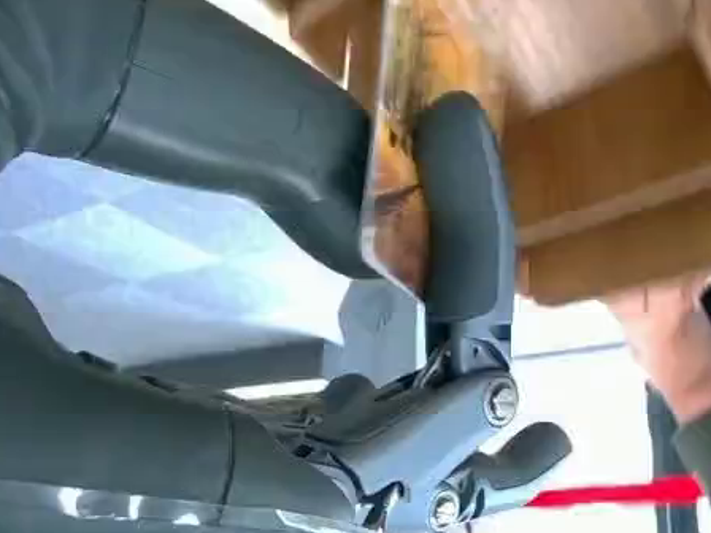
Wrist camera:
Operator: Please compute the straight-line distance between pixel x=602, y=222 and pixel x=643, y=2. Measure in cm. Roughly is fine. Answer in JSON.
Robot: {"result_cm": 7}
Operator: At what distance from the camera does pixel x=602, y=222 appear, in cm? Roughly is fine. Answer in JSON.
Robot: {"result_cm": 22}
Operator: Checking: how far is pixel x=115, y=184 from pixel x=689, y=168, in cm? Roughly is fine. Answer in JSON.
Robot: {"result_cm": 209}
